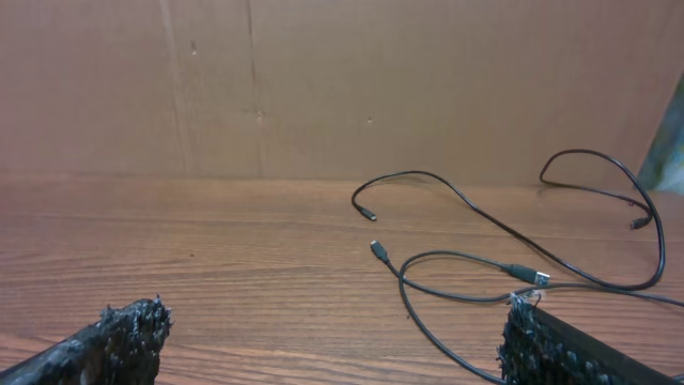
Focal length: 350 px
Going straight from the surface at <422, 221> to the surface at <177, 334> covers 338mm.
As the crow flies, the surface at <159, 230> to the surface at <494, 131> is 547mm.
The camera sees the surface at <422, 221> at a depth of 502mm.
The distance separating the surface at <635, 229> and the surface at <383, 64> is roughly 438mm.
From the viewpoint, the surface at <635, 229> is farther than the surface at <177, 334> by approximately 166mm.
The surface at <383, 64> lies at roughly 557mm from the camera.
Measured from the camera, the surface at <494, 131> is 588mm away.
